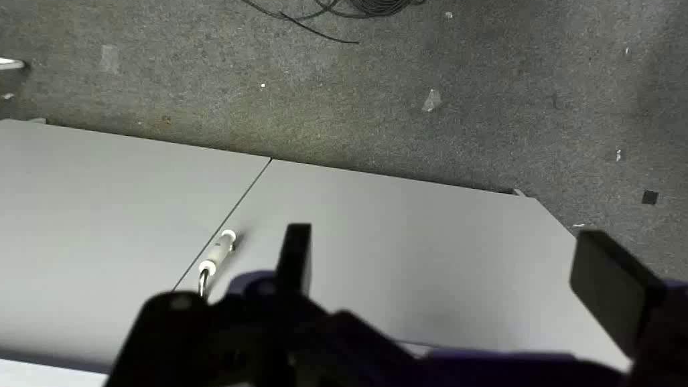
[request] Find the distance between point (272, 61) and the camera.
Options: 109.1 centimetres | 383.6 centimetres | 204.6 centimetres
[reply] 109.1 centimetres
[request] distance from camera to point (118, 288)?
Options: 95.7 centimetres | 54.0 centimetres | 30.4 centimetres
[reply] 54.0 centimetres
[request] Give an estimate of the distance between point (606, 307) and point (262, 196).
Options: 74.6 centimetres | 124.0 centimetres
[reply] 74.6 centimetres
